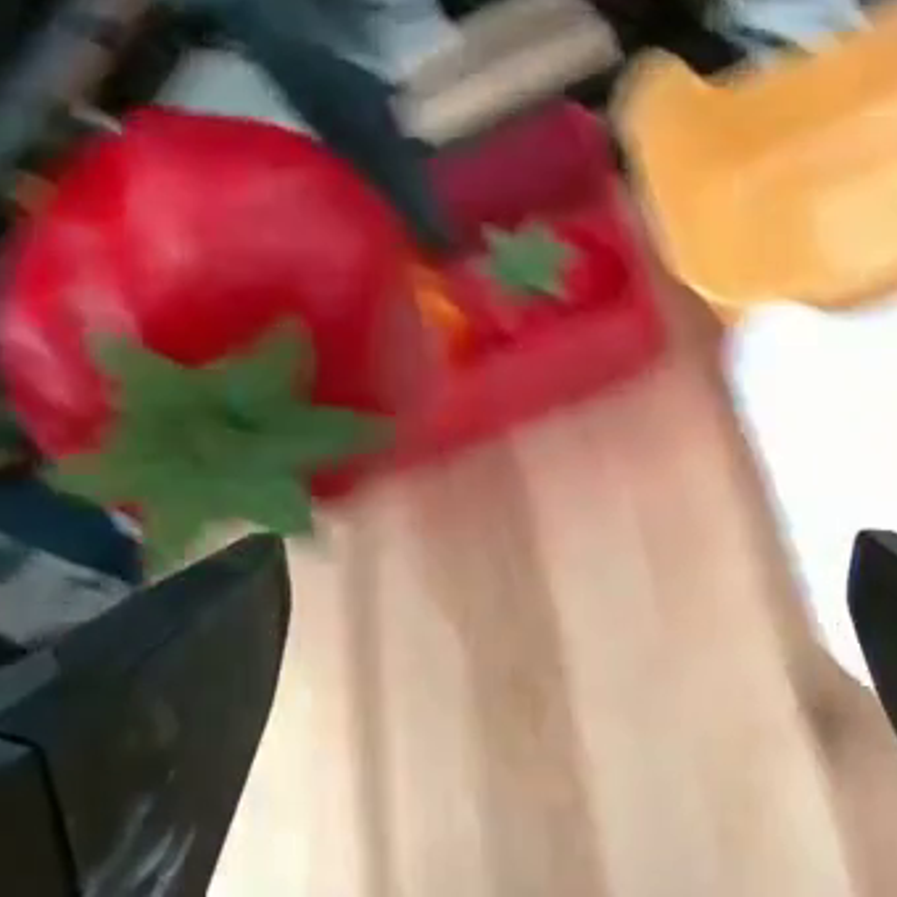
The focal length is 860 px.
- camera image wise should i go up or down to be aiming at the tomato located at (178,280)
- Up
- How much further along its pointing direction must the tool tip go to reach the level of the tomato located at (178,280)? Round it.
- 1 cm
- how far left-right is the tomato located at (178,280) relative to the hand
Round it.
- 5 cm to the left
